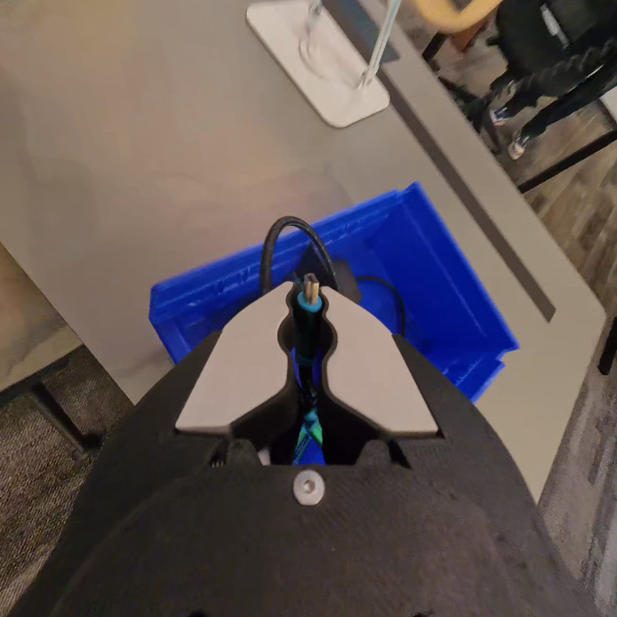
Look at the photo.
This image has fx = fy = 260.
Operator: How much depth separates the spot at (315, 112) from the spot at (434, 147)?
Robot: 8.7 cm.
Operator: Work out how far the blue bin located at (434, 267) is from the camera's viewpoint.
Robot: 30.7 cm.
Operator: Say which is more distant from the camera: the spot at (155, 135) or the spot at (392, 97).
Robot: The spot at (392, 97).
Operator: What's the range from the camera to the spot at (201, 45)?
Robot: 35.1 cm.
